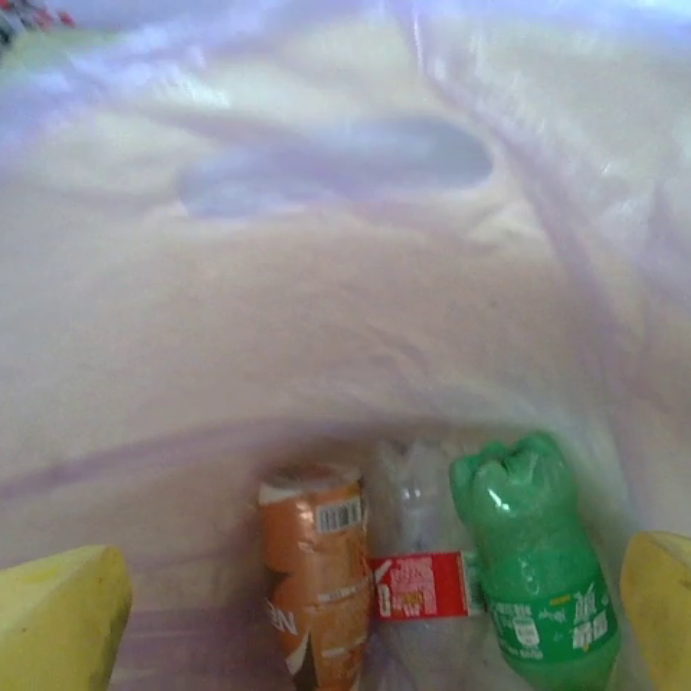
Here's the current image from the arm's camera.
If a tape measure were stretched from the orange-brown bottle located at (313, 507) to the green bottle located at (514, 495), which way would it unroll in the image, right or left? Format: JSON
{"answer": "right"}
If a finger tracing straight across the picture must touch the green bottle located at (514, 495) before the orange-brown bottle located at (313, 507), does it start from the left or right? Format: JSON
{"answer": "right"}
